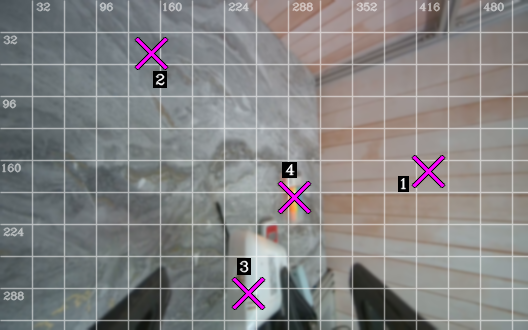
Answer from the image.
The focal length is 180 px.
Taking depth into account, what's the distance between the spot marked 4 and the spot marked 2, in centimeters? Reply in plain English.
Between the spot marked 4 and the spot marked 2, the distance is 40.9 centimetres.
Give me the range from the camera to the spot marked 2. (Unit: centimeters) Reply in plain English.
The estimated depth of the spot marked 2 from the camera is 25.1 centimetres.
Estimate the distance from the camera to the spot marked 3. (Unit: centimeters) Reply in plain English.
From the look of it, the spot marked 3 is 11.5 centimetres from the camera.
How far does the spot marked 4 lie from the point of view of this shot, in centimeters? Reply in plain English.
In this image, the depth of the spot marked 4 is roughly 49.9 centimetres.
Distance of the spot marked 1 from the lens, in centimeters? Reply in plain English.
Relative to the camera, the spot marked 1 sits at a depth of 57.5 centimetres.
